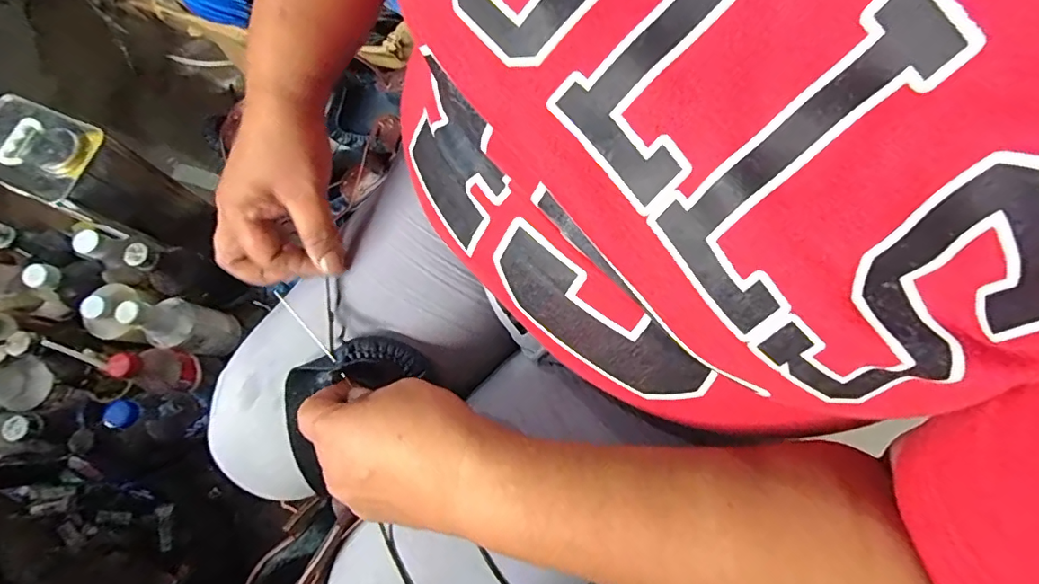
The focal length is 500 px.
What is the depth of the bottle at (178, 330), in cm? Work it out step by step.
Endpoints: (114, 314), (242, 336)
True size ≈ 17.6 cm
Size in pixels = sqrt((242 - 114)^2 + (336 - 314)^2) = 130 px
Depth = focal length * true size / size in pixels = 500 * 17.6 / 130 = 67.7 cm
